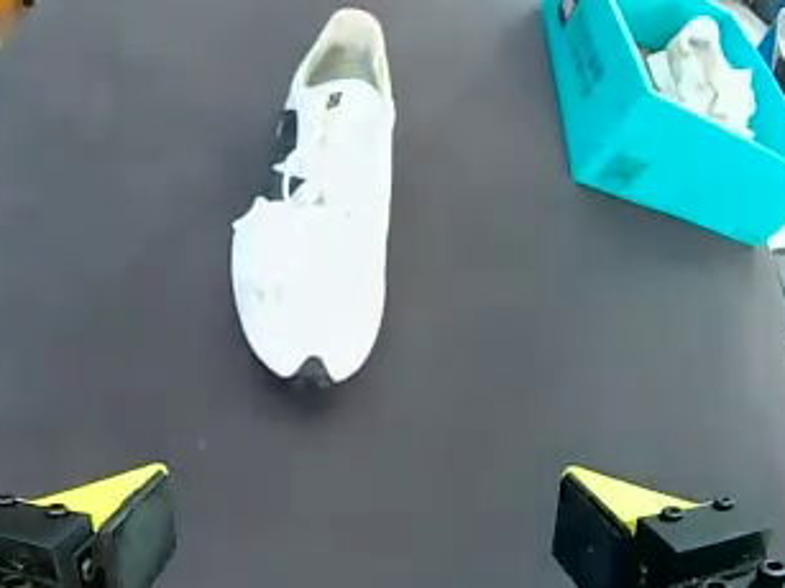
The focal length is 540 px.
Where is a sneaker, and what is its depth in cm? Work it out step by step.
Pixel: (318, 200)
Opposite edges: (263, 192), (388, 198)
Size in the image = sqrt((388 - 263)^2 + (198 - 192)^2) = 125 px
Physical size ≈ 8.8 cm
Distance from the camera = focal length * physical size / size in the image = 540 * 8.8 / 125 = 38.0 cm
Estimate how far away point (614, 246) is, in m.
0.50
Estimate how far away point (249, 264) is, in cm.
34.7
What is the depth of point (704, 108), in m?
0.56
